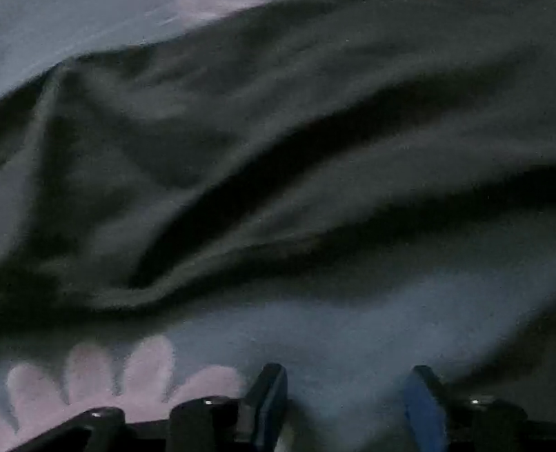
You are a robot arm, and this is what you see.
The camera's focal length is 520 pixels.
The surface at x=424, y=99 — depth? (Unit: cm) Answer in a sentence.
The surface at x=424, y=99 lies at roughly 23 centimetres from the camera.
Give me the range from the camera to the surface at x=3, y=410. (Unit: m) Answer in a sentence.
Measured from the camera, the surface at x=3, y=410 is 0.17 metres away.
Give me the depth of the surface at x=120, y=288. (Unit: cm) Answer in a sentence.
The range from the camera to the surface at x=120, y=288 is 19 centimetres.
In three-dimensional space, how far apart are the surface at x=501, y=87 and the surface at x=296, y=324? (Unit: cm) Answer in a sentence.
Between the surface at x=501, y=87 and the surface at x=296, y=324, the distance is 16 centimetres.
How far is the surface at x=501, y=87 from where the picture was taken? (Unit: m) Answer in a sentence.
Relative to the camera, the surface at x=501, y=87 sits at a depth of 0.24 metres.
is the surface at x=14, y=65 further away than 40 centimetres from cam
No
